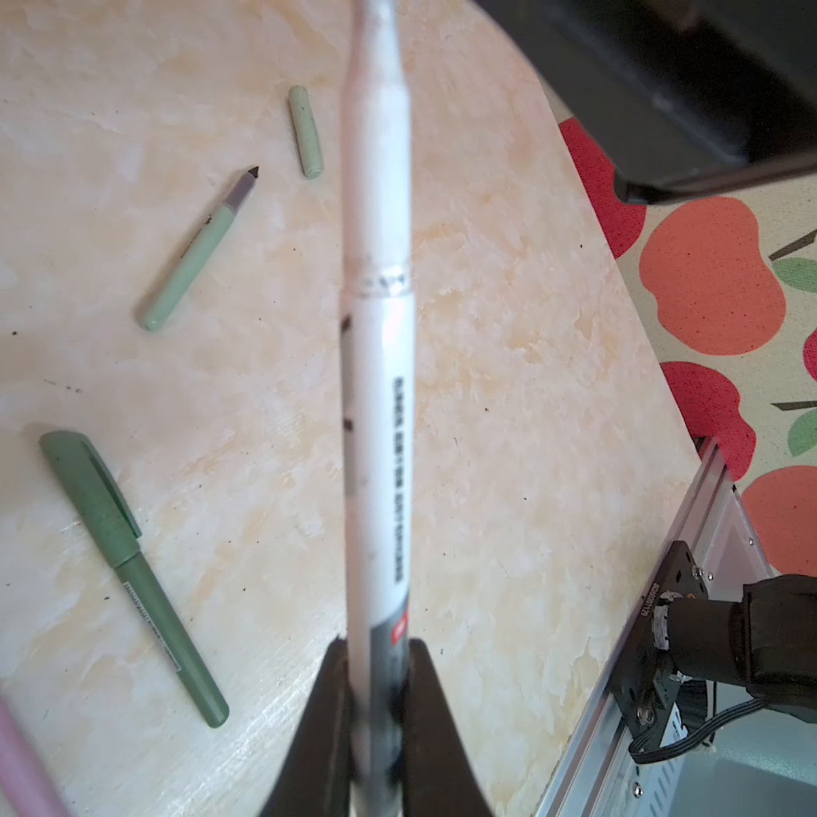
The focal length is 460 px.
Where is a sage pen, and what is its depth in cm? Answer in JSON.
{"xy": [82, 472], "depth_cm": 18.8}
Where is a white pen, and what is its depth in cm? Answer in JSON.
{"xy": [377, 330], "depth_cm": 5.7}
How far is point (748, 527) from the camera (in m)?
0.630
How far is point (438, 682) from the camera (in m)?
0.079
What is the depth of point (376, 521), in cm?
6.5
